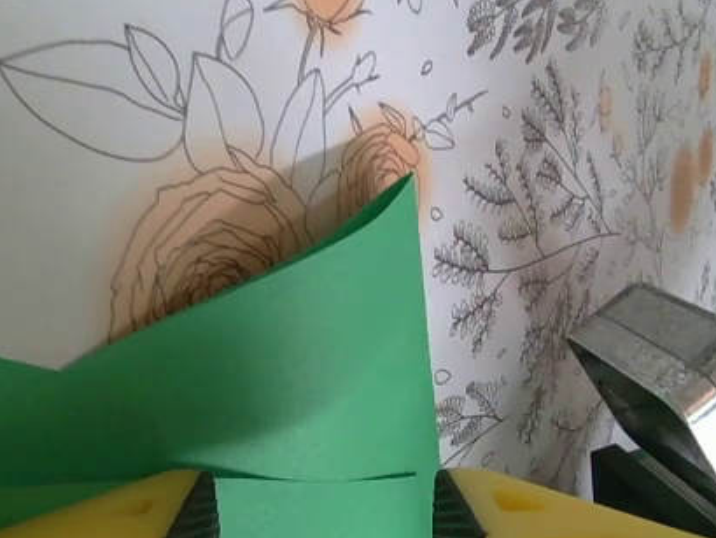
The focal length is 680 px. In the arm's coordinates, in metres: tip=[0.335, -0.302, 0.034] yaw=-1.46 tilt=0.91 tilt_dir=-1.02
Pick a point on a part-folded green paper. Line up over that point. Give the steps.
Part-folded green paper: pixel (284, 386)
Where the gripper would land: (249, 469)
Error right in the image ≈ 0.006 m
Error up in the image ≈ 0.011 m
Image right, in the arm's axes = (cos(yaw), sin(yaw)) = (cos(-1.46), sin(-1.46)) = (0.111, -0.994)
Image up, in the arm's axes = (-sin(yaw), cos(yaw)) = (0.994, 0.111)
Move = error right · image right + error up · image up = 0.006 · (0.111, -0.994) + 0.011 · (0.994, 0.111) = (0.012, -0.005) m
Goal = tip + move = (0.335, -0.302) + (0.012, -0.005) = (0.347, -0.307) m
Distance to move = √(0.012² + (-0.005)²) = 0.013 m
Already lined up (within 0.02 m)? 0.013 < 0.02, so yes
